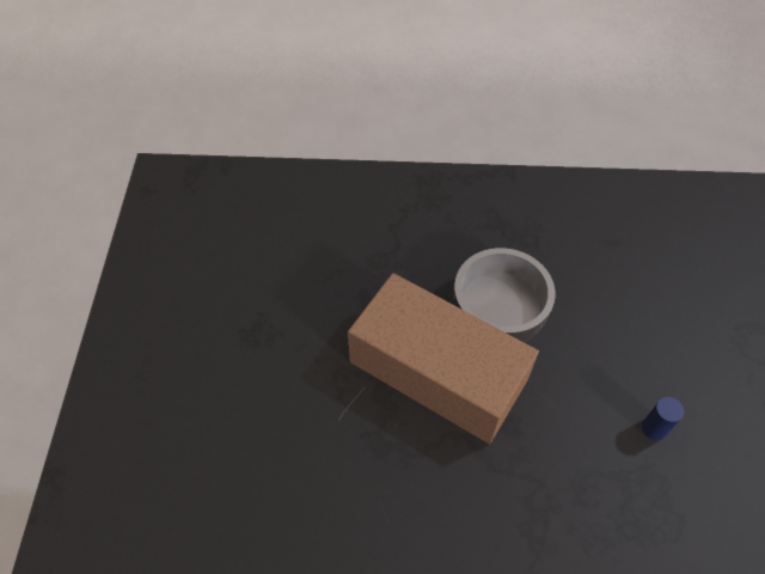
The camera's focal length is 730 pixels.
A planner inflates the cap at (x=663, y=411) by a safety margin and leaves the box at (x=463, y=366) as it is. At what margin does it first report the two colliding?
~7 centimeters

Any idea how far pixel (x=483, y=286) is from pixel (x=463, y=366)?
~9 centimeters

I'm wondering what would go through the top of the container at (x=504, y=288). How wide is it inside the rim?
~5 centimeters

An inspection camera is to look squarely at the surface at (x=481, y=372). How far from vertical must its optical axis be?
~0°

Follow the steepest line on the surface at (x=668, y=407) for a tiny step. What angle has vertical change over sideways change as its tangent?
~0°

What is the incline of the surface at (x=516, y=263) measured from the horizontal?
~87°

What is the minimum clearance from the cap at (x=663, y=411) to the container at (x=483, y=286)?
~8 centimeters

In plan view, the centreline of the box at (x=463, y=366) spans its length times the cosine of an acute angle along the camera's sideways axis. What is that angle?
~33°

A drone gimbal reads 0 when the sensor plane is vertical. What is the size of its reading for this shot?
~57°

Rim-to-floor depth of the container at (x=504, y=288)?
~2 centimeters

